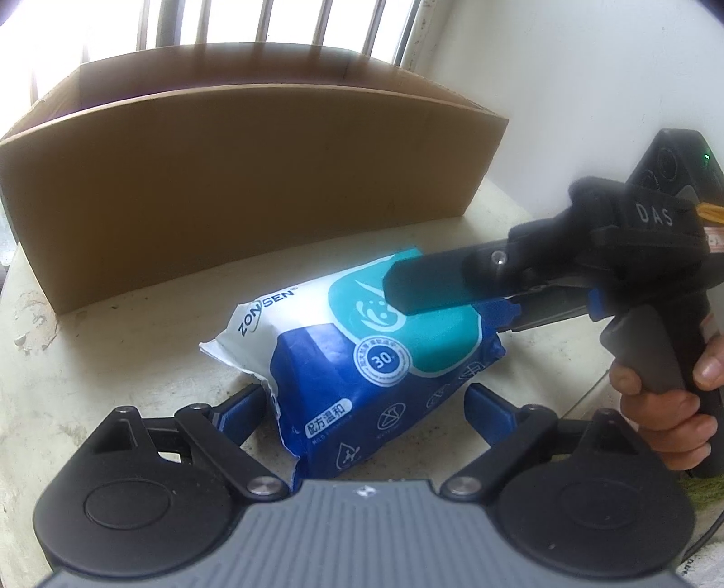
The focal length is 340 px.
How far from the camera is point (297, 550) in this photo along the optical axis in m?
0.044

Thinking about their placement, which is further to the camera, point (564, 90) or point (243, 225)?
point (564, 90)

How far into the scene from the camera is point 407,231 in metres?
0.296

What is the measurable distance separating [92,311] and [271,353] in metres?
0.145

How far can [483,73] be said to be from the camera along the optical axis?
2.029 ft

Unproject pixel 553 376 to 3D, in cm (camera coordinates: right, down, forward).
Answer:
(13.5, 4.7, 21.5)

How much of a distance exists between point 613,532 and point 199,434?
99mm

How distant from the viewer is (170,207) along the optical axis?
0.164m

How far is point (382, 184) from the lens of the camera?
0.818 feet

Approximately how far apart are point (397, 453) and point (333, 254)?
5.91 inches

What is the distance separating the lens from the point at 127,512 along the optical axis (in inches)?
1.69

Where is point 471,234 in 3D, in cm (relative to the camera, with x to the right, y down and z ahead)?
(10.5, -7.7, 32.6)

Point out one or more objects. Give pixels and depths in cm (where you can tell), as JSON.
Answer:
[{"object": "cardboard box", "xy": [235, 181], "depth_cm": 18.0}, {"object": "wipes pack", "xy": [362, 358]}]

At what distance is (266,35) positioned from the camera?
1.808ft

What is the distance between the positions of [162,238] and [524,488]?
213mm

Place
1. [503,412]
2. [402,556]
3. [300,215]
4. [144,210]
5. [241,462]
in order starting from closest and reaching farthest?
[402,556], [241,462], [503,412], [144,210], [300,215]

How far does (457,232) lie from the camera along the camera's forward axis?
32.1 cm

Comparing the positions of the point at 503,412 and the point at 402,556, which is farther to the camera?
the point at 503,412
